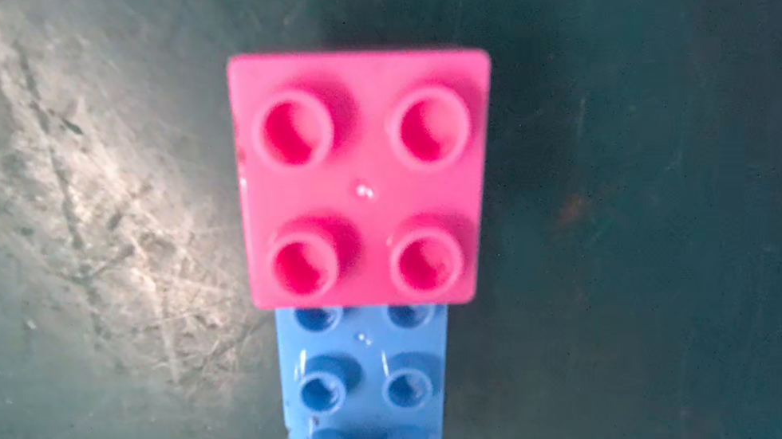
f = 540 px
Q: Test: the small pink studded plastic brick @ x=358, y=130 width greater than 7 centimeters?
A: no
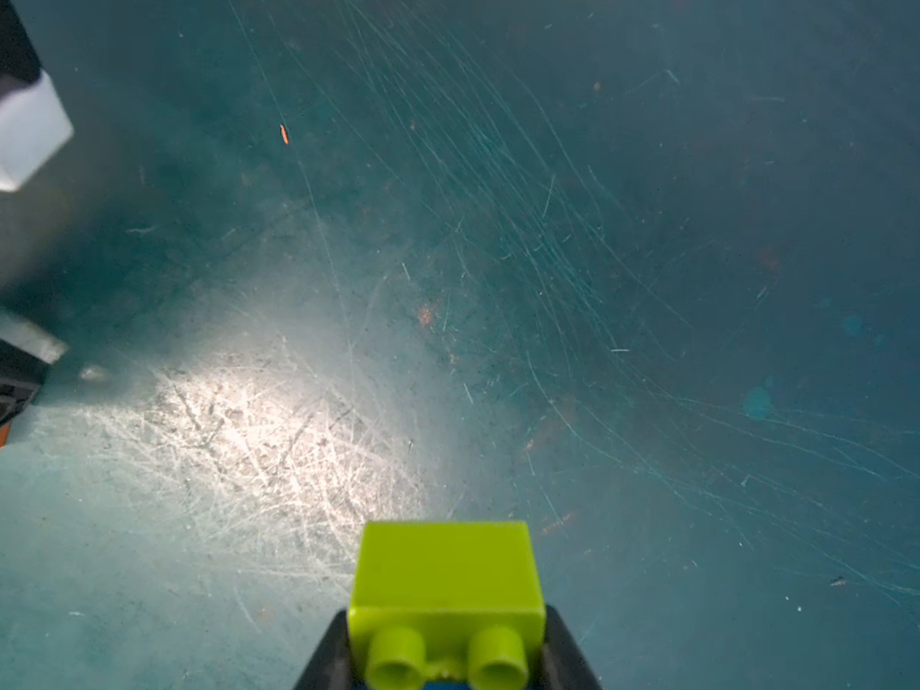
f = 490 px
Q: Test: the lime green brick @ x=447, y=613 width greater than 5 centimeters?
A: no
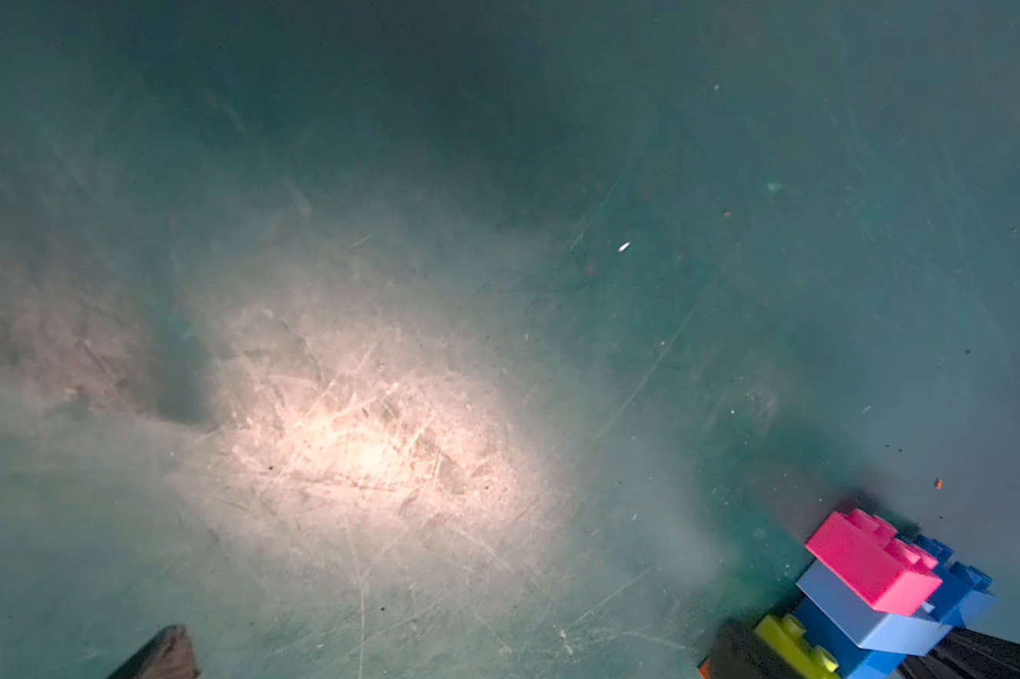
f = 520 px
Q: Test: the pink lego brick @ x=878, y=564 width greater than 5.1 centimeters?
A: no
